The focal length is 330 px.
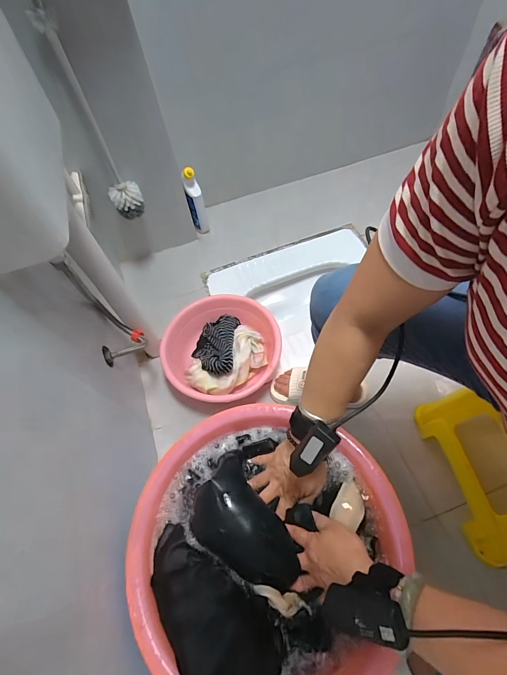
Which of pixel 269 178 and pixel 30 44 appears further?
pixel 269 178

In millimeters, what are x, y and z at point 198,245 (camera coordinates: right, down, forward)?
(-193, -326, 1153)

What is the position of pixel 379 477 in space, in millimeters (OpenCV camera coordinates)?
(168, 186, 434)

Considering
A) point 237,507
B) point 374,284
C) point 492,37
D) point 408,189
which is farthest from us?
point 492,37

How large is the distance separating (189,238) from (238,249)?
0.228 meters

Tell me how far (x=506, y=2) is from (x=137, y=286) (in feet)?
4.875

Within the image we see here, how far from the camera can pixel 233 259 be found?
129.0 centimetres

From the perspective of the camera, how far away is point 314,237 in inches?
42.91

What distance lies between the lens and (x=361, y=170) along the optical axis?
1.268m

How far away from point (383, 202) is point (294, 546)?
1331 mm

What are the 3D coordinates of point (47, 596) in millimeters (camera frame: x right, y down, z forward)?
(-351, 441, 555)

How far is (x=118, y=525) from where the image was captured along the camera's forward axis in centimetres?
66.8

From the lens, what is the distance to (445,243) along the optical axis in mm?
241

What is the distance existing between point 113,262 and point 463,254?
1055 millimetres

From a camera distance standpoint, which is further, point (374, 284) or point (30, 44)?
point (30, 44)

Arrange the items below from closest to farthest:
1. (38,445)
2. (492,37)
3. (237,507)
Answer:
(237,507) < (38,445) < (492,37)

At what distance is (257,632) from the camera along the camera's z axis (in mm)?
377

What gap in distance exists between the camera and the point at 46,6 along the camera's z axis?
575 millimetres

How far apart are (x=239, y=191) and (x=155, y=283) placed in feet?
1.496

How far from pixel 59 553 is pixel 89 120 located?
0.920 meters

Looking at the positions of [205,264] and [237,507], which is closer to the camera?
[237,507]

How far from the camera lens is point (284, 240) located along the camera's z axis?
134.1 centimetres

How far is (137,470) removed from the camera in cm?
73.2
